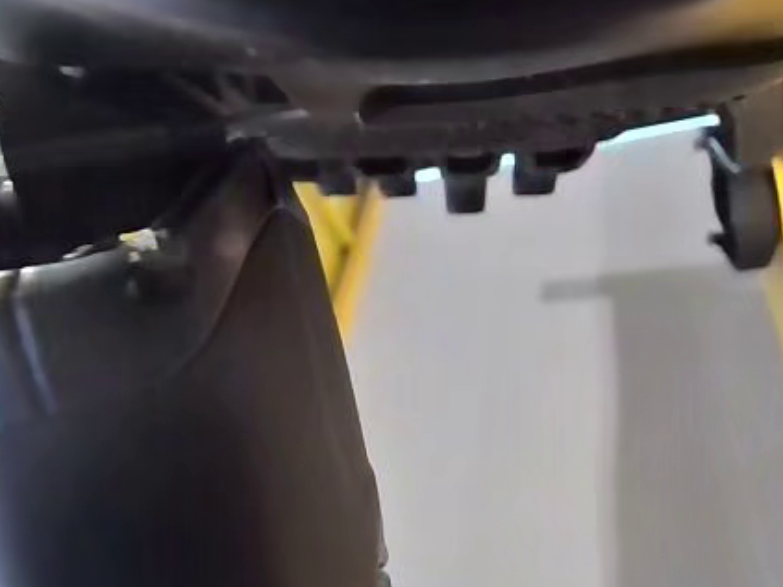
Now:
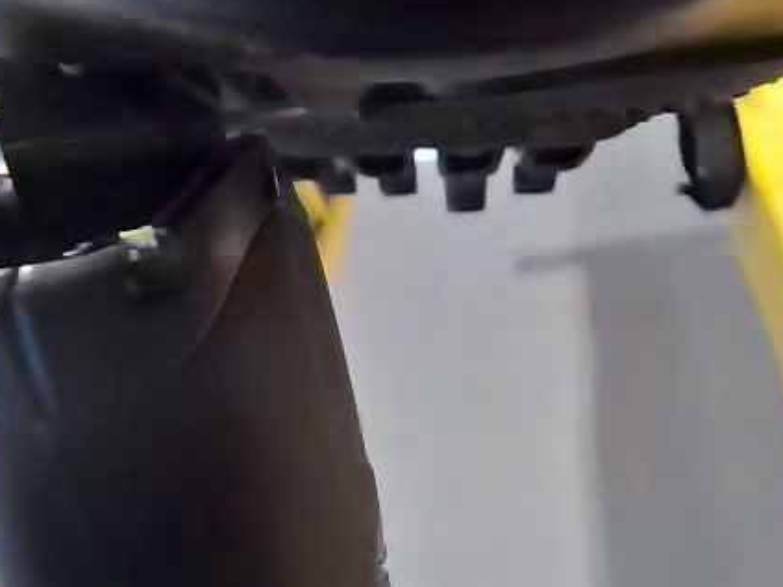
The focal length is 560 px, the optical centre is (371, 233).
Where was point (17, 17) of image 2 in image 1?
on the gripper
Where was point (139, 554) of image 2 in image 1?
on the gripper
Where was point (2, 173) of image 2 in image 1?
on the gripper
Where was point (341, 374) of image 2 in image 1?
on the gripper
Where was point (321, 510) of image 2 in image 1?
on the gripper
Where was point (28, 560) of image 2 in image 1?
on the gripper
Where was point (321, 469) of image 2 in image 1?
on the gripper
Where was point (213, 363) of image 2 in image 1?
on the gripper
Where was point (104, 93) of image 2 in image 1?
on the gripper
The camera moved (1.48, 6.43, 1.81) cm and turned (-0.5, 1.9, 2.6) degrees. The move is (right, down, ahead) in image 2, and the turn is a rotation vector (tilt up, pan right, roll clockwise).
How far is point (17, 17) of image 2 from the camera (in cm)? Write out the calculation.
In image 1: it moves with the camera, so can't triangulate
Depth by eye ≈ 6.1 cm
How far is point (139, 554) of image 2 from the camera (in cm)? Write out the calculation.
In image 1: it moves with the camera, so can't triangulate
Depth by eye ≈ 6.1 cm
